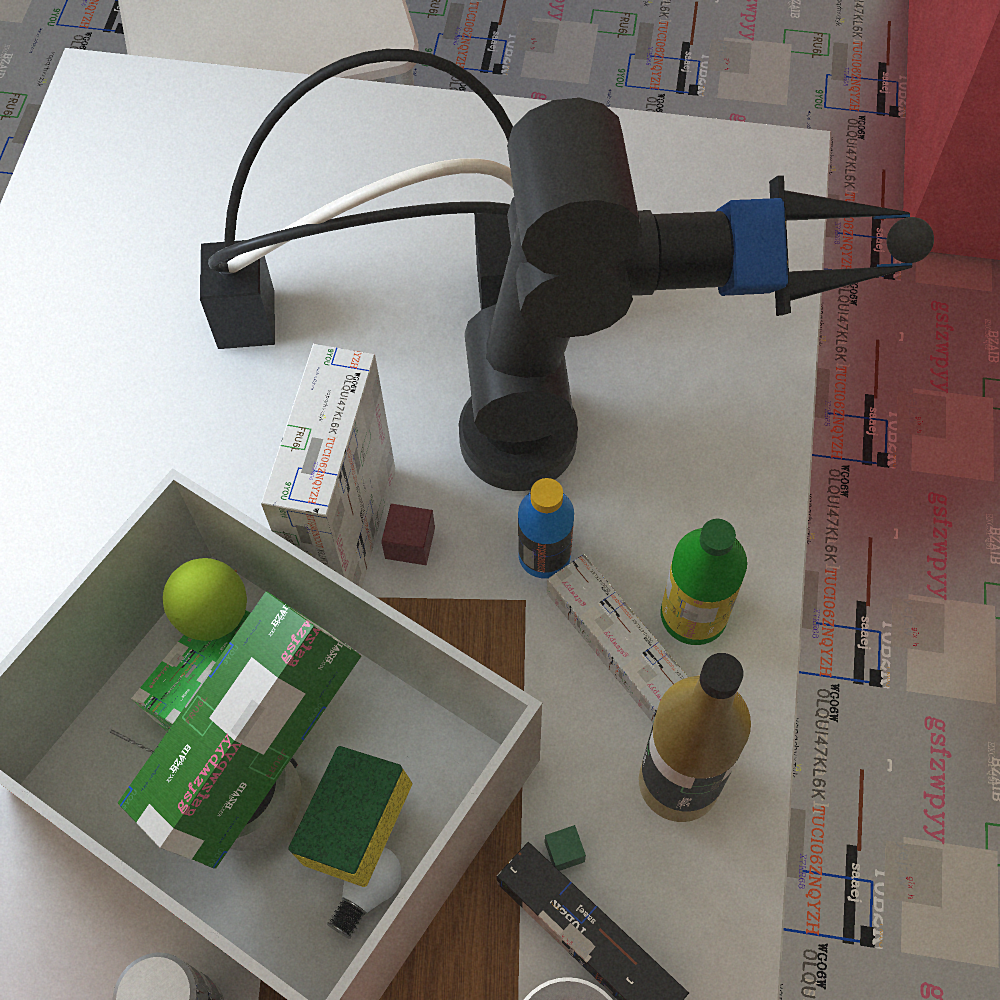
**How much distance separates the camera from the block at (408, 534) in m? Round it.**
1.3 m

**For the log: distance between the block at (408, 534) and the box at (333, 463) in m? Round it.**
0.2 m

**Which of the surface at (562, 86) or the bottle at (545, 529) is the shorter distance from the camera?**
the bottle at (545, 529)

**From where this photo was taken, how far away is the box at (333, 463) in m? Round it.**
1.1 m

**please estimate depth for the surface at (102, 828)
(Unit: m) Round it.**
1.2 m

**How far is the surface at (102, 828) away from the bottle at (545, 529) in m? Round it.**
0.5 m

**What's the depth to the surface at (334, 828) in m? Round it.**
1.1 m

**Straight-line distance, the surface at (785, 234) to the surface at (266, 942) in m? Round it.**
0.8 m

